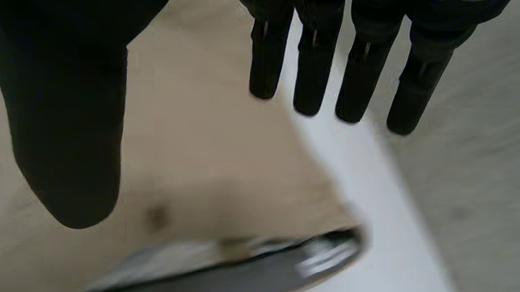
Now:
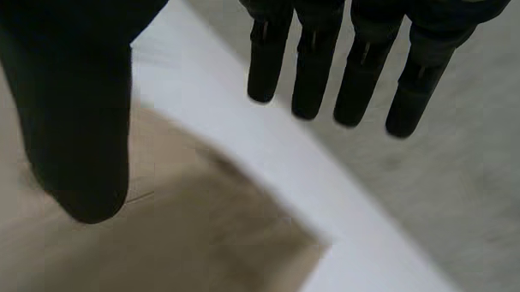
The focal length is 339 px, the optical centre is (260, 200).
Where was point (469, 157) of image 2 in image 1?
out of view
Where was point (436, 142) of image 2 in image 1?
out of view
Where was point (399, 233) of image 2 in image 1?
[457, 281]
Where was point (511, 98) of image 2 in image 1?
out of view
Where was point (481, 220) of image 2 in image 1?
out of view
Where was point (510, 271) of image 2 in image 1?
out of view
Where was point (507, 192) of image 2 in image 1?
out of view
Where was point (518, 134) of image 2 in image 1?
out of view
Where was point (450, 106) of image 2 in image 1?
out of view
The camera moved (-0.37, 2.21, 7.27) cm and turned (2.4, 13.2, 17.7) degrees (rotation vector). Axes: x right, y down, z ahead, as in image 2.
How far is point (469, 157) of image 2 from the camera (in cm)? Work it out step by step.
Same point in image 1: out of view, so can't triangulate
Depth ≈ 53.8 cm
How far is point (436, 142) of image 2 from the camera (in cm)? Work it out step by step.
Same point in image 1: out of view, so can't triangulate
Depth ≈ 55.8 cm
